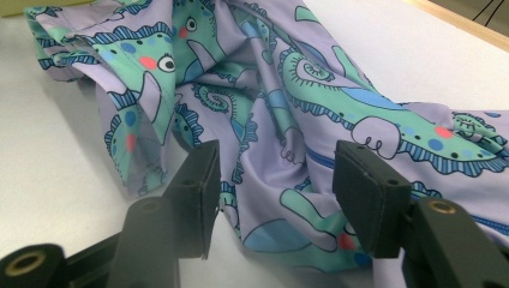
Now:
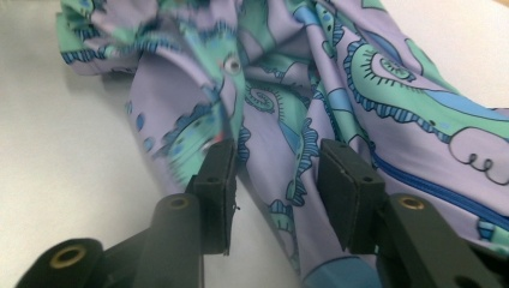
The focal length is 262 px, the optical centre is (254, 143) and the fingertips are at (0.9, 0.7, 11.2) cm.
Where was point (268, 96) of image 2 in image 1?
[223, 99]
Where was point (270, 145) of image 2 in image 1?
[221, 138]
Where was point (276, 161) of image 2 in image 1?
[225, 150]
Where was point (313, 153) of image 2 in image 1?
[251, 139]
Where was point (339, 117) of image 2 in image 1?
[277, 113]
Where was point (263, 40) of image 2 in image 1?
[214, 50]
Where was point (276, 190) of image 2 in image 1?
[224, 174]
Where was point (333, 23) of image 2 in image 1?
[268, 35]
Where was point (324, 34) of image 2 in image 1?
[264, 44]
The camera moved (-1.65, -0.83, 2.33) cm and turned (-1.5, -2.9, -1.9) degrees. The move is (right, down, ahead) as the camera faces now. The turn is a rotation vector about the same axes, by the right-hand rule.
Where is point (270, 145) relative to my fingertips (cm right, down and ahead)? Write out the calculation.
In image 1: (221, 138)
Lens distortion: small
With the camera's turn undone = (221, 138) rotated by (1.5, 2.9, 1.9) degrees = (235, 130)
Disparity in x = 235 - 270 = -35 px
Pixels from centre = 235 - 254 = -19 px
Depth = (focal length × move right - pixels from centre × move ahead) / disparity = (262 × (-1.65) - (-19) × 2.33) / (-35) = (-432.3 - (-44.27)) / (-35) = -388.03 / (-35) = 11.1 cm
Right of the camera = (x - centre x) × depth / focal length = (270 - 254) × 11.1 / 262 = 0.7 cm
Down from the camera = (y - centre y) × depth / focal length = (145 - 143) × 11.1 / 262 = 0.1 cm
Offset = (right, down, depth) - fingertips = (0.7, 0.1, 11.1) - (0.9, 0.7, 11.2) = (-0.2, -0.6, -0.1) cm
Would closing now pinch that exact spot? yes
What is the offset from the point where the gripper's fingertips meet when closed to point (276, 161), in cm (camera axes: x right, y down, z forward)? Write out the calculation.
In image 1: (225, 150)
Lens distortion: small
With the camera's turn undone = (225, 150) rotated by (1.5, 2.9, 1.9) degrees = (238, 142)
Disparity in x = 238 - 276 = -38 px
Pixels from centre = 238 - 254 = -16 px
Depth = (focal length × move right - pixels from centre × move ahead) / disparity = (262 × (-1.65) - (-16) × 2.33) / (-38) = (-432.3 - (-37.28)) / (-38) = -395.02 / (-38) = 10.4 cm
Right of the camera = (x - centre x) × depth / focal length = (276 - 254) × 10.4 / 262 = 0.9 cm
Down from the camera = (y - centre y) × depth / focal length = (161 - 143) × 10.4 / 262 = 0.7 cm
Offset = (right, down, depth) - fingertips = (0.9, 0.7, 10.4) - (0.9, 0.7, 11.2) = (0.0, 0.0, -0.8) cm
Would closing now pinch that exact spot? yes
